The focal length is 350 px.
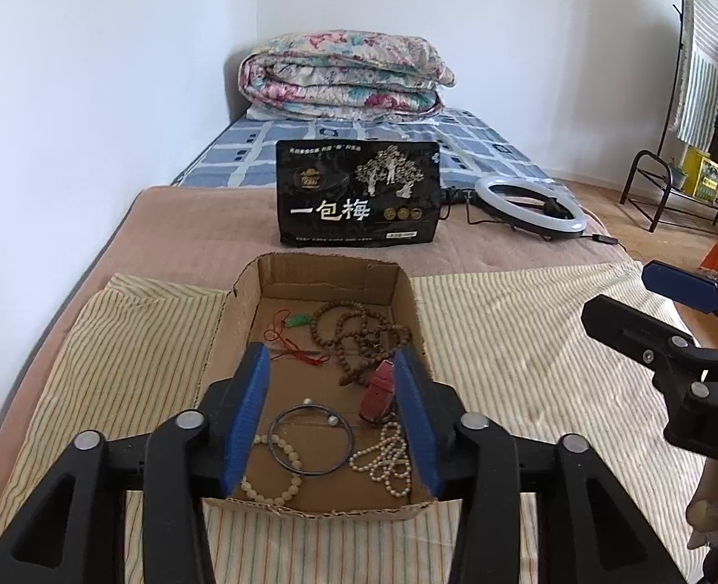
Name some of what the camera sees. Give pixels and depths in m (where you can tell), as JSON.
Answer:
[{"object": "ring light", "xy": [528, 203]}, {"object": "clothes rack", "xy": [717, 91]}, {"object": "red watch", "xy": [379, 389], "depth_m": 0.268}, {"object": "dark bangle", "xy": [310, 438]}, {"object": "pearl strand", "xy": [387, 461]}, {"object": "cream bead bracelet", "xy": [270, 490]}]

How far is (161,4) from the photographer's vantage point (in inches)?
18.01

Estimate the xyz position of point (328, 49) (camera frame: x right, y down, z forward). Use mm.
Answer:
(-85, -769, 934)

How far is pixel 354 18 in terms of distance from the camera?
1.234 meters

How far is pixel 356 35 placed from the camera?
95.6cm

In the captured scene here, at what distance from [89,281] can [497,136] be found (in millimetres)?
1341

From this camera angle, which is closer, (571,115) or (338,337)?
(338,337)

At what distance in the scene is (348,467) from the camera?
0.865ft

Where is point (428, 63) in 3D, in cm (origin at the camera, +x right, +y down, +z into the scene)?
(24.8, -74.2, 97.3)

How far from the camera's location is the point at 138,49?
44.1 cm

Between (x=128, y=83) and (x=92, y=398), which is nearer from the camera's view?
(x=92, y=398)

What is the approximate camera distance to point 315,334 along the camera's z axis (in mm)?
360

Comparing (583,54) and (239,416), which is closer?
(239,416)

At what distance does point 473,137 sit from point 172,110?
38.14 inches

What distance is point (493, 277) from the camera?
474 millimetres

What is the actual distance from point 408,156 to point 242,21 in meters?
1.125

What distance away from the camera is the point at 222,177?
692 millimetres

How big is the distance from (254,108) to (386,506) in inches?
47.11
